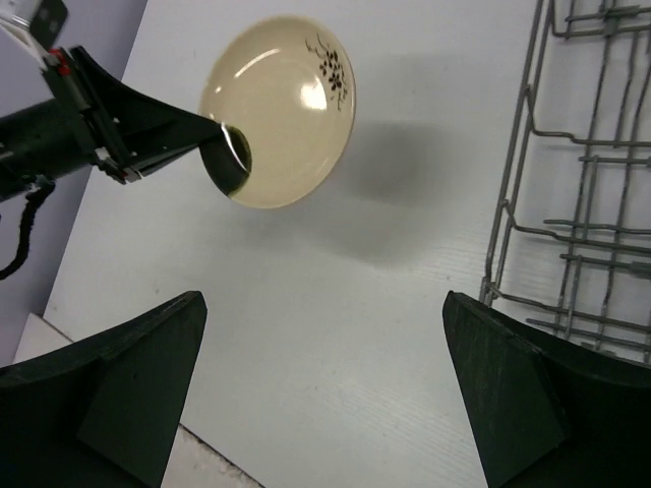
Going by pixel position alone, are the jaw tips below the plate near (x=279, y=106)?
yes
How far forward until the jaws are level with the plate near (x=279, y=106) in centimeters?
19.9 cm
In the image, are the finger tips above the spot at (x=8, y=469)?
yes
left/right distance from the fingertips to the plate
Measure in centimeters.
3.4 cm left
